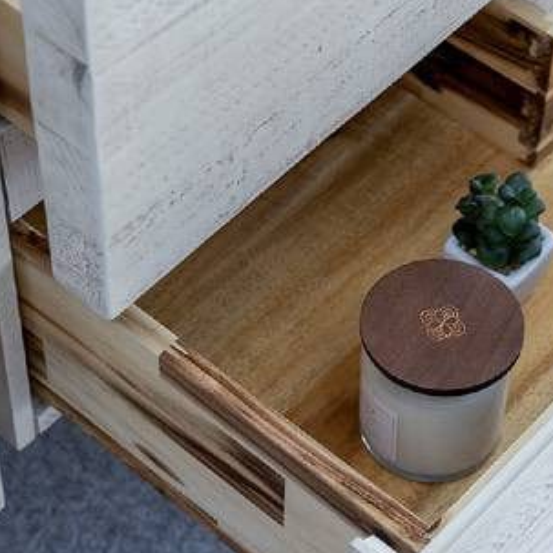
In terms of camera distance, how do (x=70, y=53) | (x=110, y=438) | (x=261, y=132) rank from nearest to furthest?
(x=70, y=53) < (x=261, y=132) < (x=110, y=438)

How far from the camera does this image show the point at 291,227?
1.05 metres

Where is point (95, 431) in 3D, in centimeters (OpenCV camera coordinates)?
(-11, 9, 103)

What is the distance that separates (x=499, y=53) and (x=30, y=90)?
0.37 m

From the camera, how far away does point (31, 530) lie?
138 centimetres

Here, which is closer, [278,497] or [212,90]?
[212,90]

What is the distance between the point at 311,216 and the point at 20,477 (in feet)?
1.51

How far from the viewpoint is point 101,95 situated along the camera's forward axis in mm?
691

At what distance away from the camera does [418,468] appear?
3.02 ft

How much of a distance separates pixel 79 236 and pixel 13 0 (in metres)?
0.11

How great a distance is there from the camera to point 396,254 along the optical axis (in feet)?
3.42

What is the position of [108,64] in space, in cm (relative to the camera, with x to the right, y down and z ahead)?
(-7, -8, 68)

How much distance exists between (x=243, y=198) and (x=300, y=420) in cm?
17

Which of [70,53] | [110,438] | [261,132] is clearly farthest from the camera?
[110,438]

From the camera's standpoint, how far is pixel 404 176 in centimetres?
108

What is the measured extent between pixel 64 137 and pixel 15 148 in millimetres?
246

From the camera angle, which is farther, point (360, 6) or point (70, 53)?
point (360, 6)

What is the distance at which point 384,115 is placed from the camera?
1.11m

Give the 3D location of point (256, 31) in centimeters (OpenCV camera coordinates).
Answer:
(-1, -11, 76)

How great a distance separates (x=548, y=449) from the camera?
85cm

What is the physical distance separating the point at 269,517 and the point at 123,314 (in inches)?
5.2

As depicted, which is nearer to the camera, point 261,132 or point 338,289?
point 261,132

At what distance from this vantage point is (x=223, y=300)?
1.02 meters
